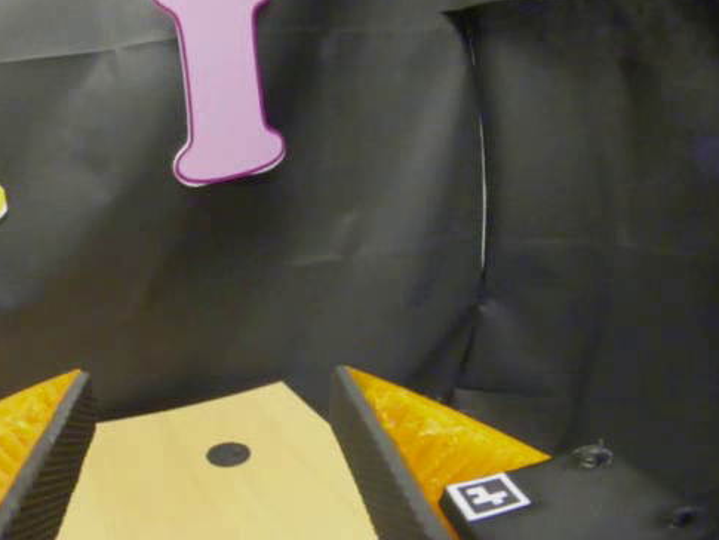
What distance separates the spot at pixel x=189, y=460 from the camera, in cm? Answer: 55.4 centimeters
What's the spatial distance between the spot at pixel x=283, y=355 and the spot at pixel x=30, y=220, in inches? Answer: 17.8 inches
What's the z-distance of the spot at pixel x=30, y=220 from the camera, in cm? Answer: 48.1 centimeters
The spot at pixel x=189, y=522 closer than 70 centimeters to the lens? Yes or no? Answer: Yes
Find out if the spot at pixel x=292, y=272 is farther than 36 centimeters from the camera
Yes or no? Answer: Yes
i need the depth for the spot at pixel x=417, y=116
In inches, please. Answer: 30.1 inches
